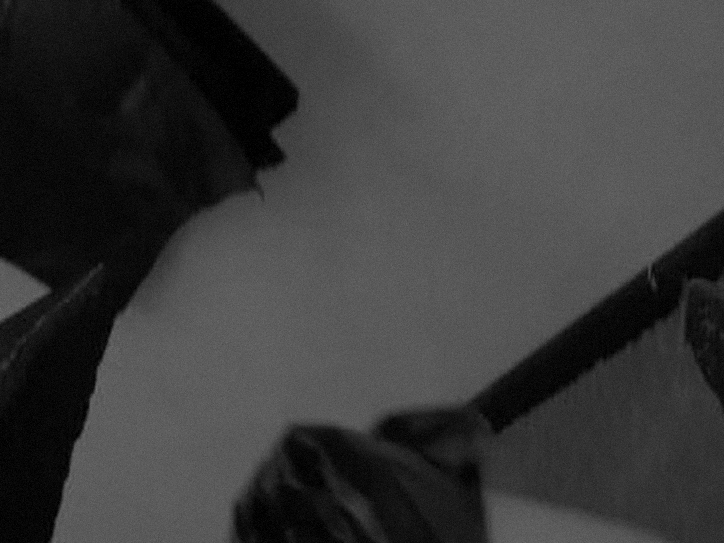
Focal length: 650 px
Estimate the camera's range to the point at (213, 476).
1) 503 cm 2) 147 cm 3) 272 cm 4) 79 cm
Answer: 4
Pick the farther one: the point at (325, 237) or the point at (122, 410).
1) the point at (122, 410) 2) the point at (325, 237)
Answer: 1
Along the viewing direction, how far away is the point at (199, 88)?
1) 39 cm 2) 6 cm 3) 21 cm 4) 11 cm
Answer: 1
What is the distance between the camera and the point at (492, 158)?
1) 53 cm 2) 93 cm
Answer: 1
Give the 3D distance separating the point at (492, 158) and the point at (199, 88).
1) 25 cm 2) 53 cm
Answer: 1
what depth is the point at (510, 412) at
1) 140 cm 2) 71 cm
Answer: 2
